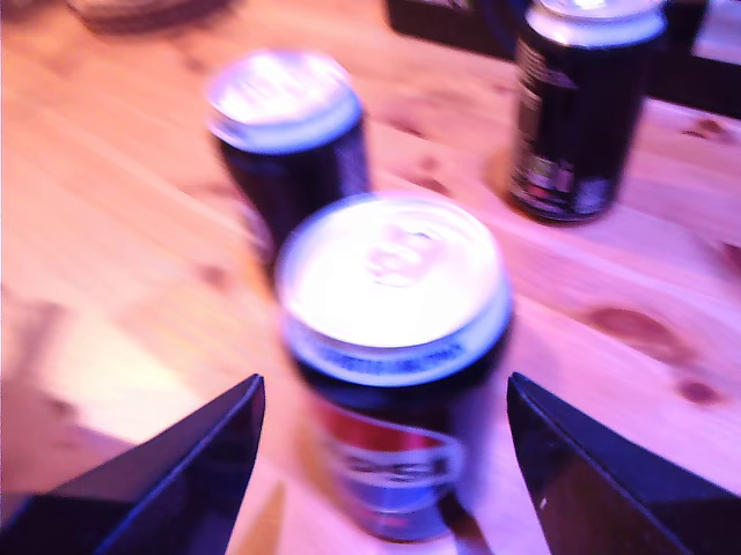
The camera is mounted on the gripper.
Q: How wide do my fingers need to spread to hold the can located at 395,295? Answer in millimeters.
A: Roughly 50 millimeters
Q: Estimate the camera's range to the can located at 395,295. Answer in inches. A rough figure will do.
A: Roughly 5 inches
